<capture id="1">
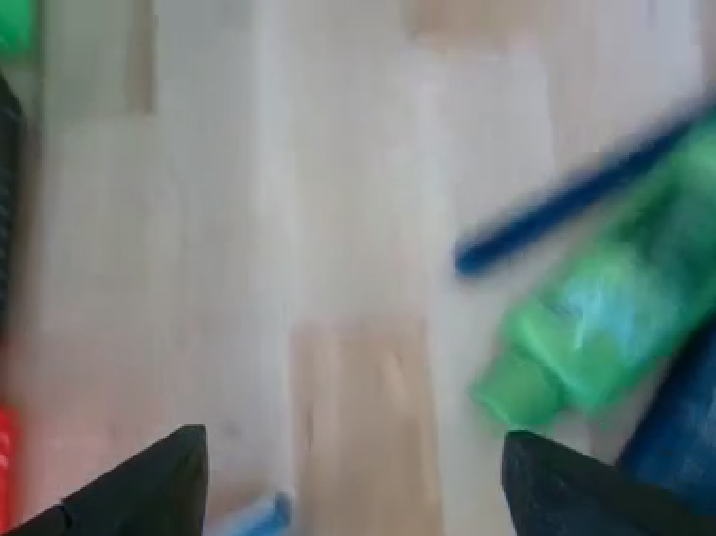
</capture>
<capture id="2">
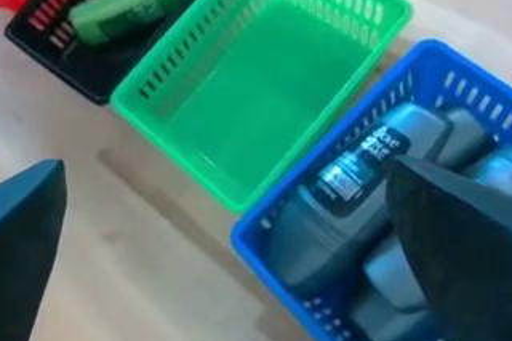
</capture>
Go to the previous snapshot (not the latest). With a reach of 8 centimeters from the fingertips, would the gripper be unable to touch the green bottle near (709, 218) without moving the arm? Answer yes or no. Yes.
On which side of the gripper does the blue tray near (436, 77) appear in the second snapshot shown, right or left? Right.
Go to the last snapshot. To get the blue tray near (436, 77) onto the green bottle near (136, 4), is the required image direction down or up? Up.
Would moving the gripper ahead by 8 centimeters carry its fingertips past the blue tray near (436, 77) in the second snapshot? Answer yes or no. No.
